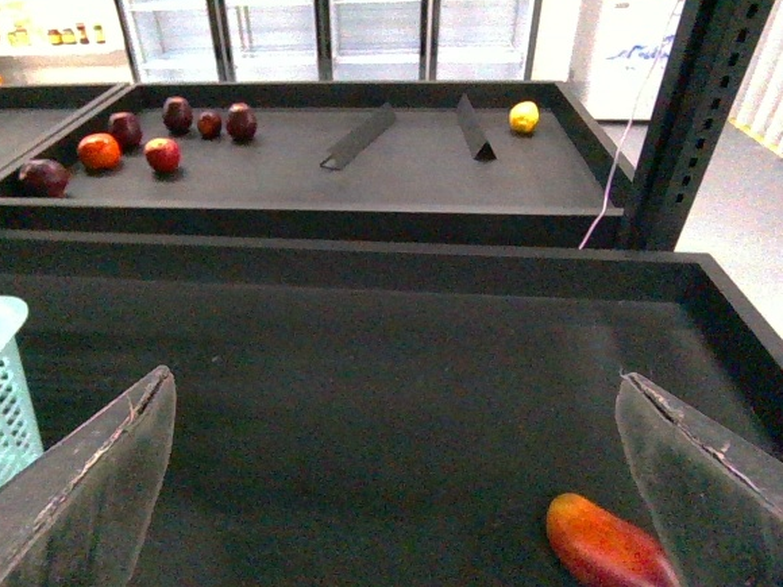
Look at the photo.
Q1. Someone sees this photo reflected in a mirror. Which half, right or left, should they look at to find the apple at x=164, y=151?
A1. right

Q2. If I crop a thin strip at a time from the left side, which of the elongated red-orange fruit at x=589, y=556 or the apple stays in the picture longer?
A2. the elongated red-orange fruit

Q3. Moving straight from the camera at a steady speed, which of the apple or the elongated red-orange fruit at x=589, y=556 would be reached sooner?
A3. the elongated red-orange fruit

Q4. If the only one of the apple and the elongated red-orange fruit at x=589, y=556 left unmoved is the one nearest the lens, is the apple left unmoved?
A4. no

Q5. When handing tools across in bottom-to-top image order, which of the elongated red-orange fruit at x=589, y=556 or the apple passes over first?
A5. the elongated red-orange fruit

